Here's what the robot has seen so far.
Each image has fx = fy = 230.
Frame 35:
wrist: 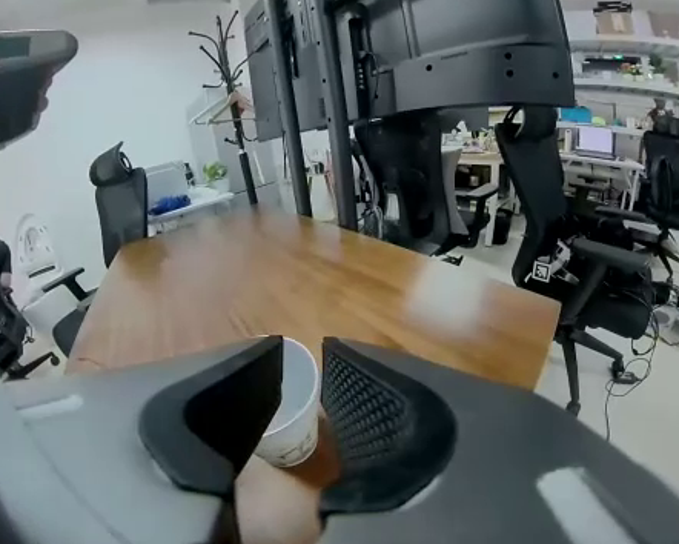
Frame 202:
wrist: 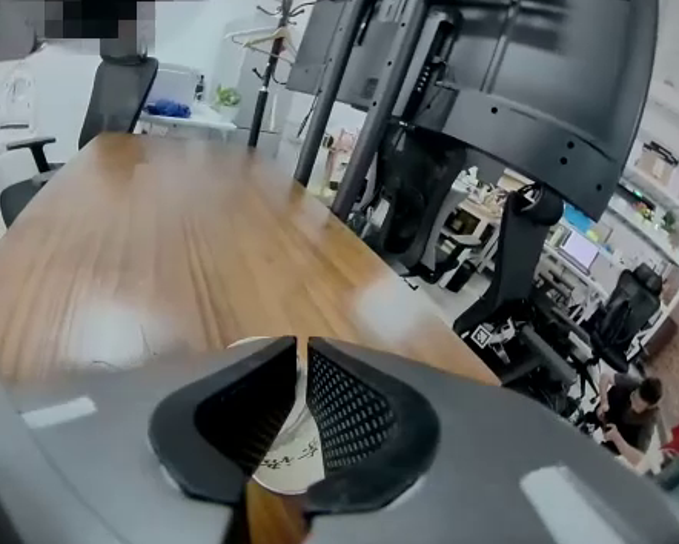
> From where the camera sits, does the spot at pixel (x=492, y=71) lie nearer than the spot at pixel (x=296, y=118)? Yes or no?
Yes.
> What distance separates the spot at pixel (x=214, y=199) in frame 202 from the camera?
Roughly 36.6 centimeters.
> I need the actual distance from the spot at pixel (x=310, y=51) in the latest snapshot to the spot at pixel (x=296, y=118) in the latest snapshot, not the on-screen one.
Roughly 110.5 centimeters.
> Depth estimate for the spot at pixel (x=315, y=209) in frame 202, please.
Roughly 49.1 centimeters.
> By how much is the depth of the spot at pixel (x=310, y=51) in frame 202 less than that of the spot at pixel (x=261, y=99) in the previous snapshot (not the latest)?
14.7 centimeters.
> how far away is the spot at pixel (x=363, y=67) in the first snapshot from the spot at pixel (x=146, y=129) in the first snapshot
Roughly 207.1 centimeters.
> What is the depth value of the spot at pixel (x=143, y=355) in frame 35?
Roughly 22.4 centimeters.
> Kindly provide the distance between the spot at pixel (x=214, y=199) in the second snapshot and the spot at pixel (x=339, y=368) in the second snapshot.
Roughly 39.3 centimeters.
